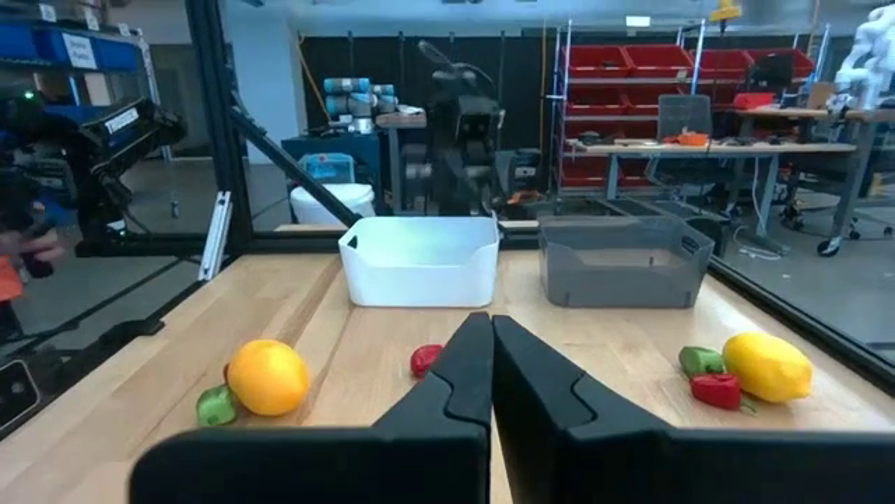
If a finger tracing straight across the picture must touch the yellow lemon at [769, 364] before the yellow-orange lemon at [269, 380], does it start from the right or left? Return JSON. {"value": "right"}
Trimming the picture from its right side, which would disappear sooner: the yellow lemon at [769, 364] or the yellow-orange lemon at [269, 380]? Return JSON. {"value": "the yellow lemon"}
